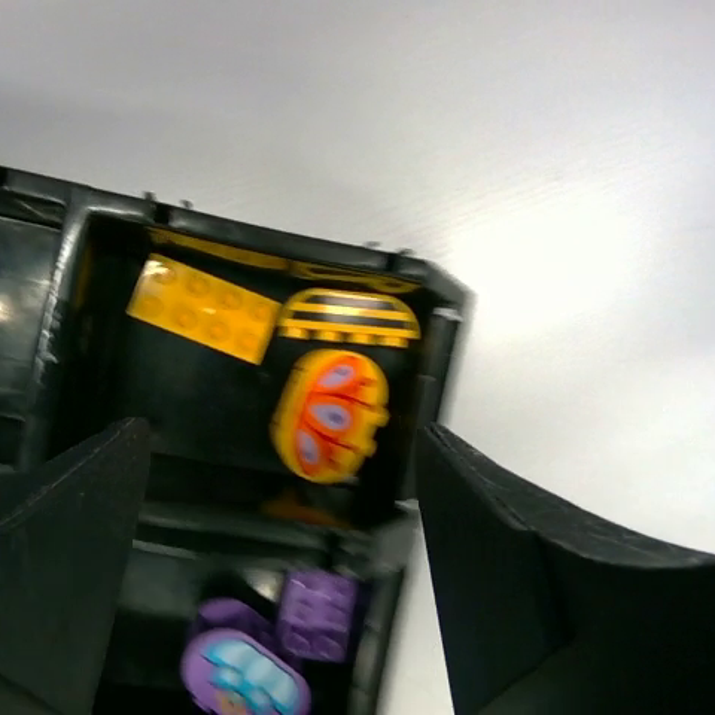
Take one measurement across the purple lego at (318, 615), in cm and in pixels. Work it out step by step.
True size ≈ 3.6 cm
Edge pixels: (280, 608), (350, 621)
Size in pixels = √((350 − 280)² + (621 − 608)²) = 71 px
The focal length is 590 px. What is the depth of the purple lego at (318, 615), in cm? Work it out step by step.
Distance from the camera = focal length × true size ÷ size in pixels = 590 × 3.6 ÷ 71 = 29.9 cm
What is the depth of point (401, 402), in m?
0.281
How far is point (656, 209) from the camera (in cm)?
31.8
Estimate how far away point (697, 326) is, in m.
0.324
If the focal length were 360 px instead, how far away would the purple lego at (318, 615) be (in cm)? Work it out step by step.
Distance from the camera = focal length × true size ÷ size in pixels = 360 × 3.6 ÷ 71 = 18.3 cm
